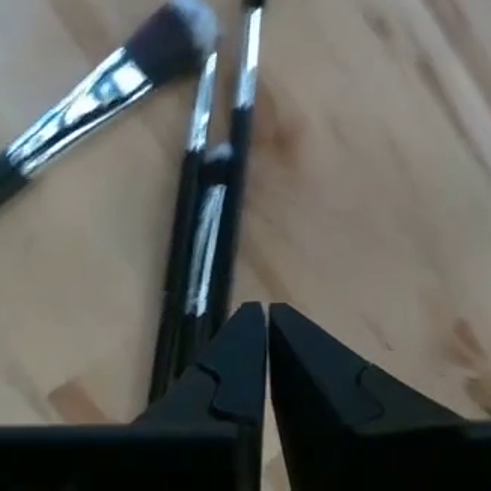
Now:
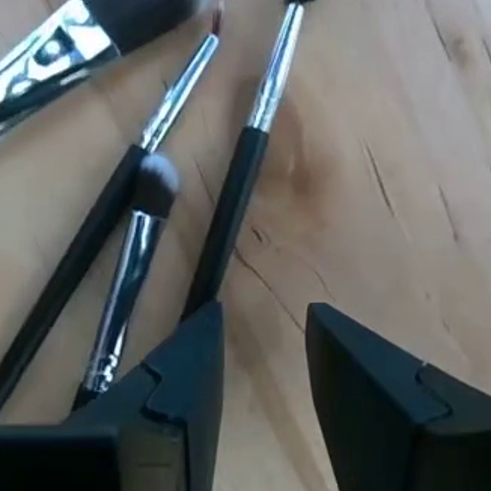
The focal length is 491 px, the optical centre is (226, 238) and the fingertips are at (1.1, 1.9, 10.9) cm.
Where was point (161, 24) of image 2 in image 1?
[180, 69]
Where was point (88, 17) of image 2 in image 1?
[128, 63]
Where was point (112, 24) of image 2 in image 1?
[146, 68]
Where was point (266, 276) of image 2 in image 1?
[265, 213]
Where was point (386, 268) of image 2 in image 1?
[349, 194]
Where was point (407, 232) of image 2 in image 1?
[362, 167]
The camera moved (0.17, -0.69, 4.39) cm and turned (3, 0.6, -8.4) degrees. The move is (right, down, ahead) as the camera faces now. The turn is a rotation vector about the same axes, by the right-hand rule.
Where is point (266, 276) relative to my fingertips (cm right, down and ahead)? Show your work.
In image 1: (265, 213)
Lens distortion: small
Corrected for the turn = (265, 213) rotated by (-3, -0.6, 8.4) degrees = (261, 244)
Shift in y = 244 - 276 = -32 px
Pixels from centre = 244 - 238 = 6 px
Depth = (focal length * move down - pixels from centre * move ahead) / shift = (491 * (-0.69) - 6 * 4.39) / (-32) = (-338.79 - 26.34) / (-32) = -365.13 / (-32) = 11.4 cm
Right of the camera = (x - centre x) * depth / focal length = (266 - 226) * 11.4 / 491 = 0.9 cm
Down from the camera = (y - centre y) * depth / focal length = (276 - 238) * 11.4 / 491 = 0.9 cm
Offset = (right, down, depth) - fingertips = (0.9, 0.9, 11.4) - (1.1, 1.9, 10.9) = (-0.2, -1.0, 0.5) cm
If I closed now, would that point be between the fingertips? maybe
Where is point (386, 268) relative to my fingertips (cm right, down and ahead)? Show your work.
In image 1: (349, 194)
Lens distortion: small
Corrected for the turn = (349, 194) rotated by (-3, -0.6, 8.4) degrees = (346, 238)
Shift in x = 346 - 386 = -40 px
Pixels from centre = 346 - 226 = 120 px
Depth = (focal length * move right - pixels from centre * move ahead) / shift = (491 * 0.17 - 120 * 4.39) / (-40) = (83.47 - 526.8) / (-40) = -443.33 / (-40) = 11.1 cm
Right of the camera = (x - centre x) * depth / focal length = (386 - 226) * 11.1 / 491 = 3.6 cm
Down from the camera = (y - centre y) * depth / focal length = (268 - 238) * 11.1 / 491 = 0.7 cm
Offset = (right, down, depth) - fingertips = (3.6, 0.7, 11.1) - (1.1, 1.9, 10.9) = (2.5, -1.2, 0.2) cm
If I closed now, would that point be between the fingertips? maybe
